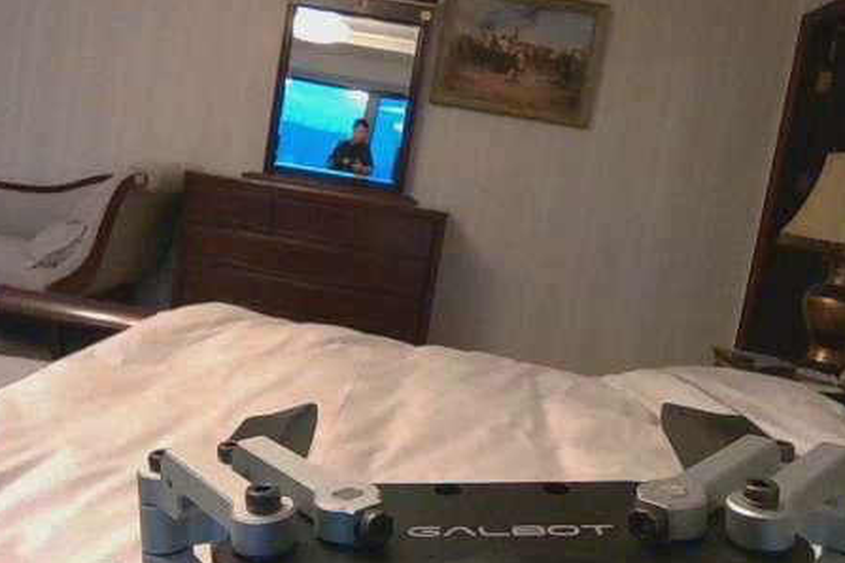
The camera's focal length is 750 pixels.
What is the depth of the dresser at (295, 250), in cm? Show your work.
Real span ≈ 110.7 cm
Edge pixels: (180, 231), (435, 274)
Span in pixels = sqrt((435 - 180)^2 + (274 - 231)^2) = 259 px
Distance from the camera = focal length * real span / span in pixels = 750 * 110.7 / 259 = 320.6 cm
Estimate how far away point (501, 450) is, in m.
1.16
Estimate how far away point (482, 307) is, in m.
3.71
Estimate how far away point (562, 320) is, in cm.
372.0
